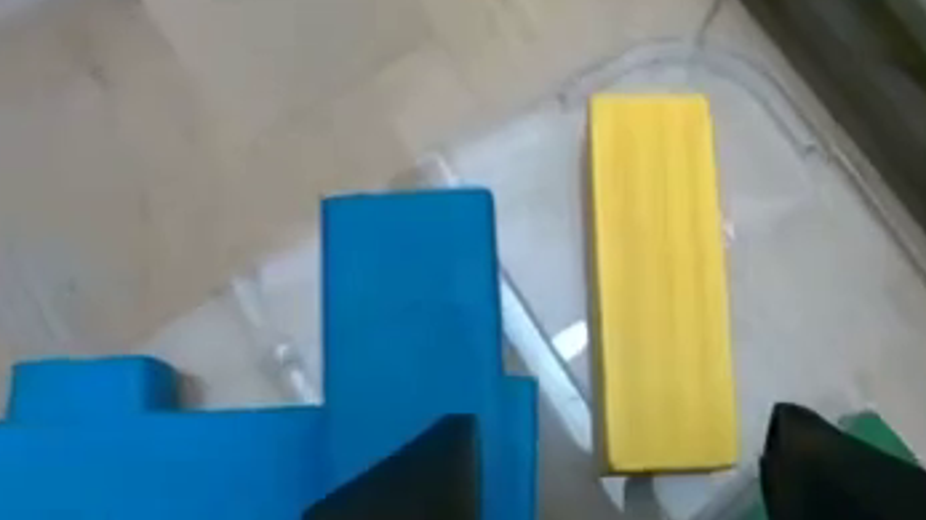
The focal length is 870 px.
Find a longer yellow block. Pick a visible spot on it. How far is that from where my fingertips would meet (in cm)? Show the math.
Where the fingertips would meet: at (627, 448), depth ~ 10.9 cm
Longer yellow block: at (660, 281), depth ~ 16.3 cm
Forward = object depth - fingertip depth = 16.3 - 10.9 = 5.4 cm
Right of the fingertips ~ 1.1 cm
Down from the fingertips ~ -2.2 cm
Distance = sqrt(forward**2 + right**2 + down**2) = sqrt(5.4**2 + 1.1**2 + (-2.2)**2) = 5.9 cm
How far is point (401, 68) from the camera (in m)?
0.193
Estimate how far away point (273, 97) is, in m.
0.190
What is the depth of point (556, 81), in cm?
19.3
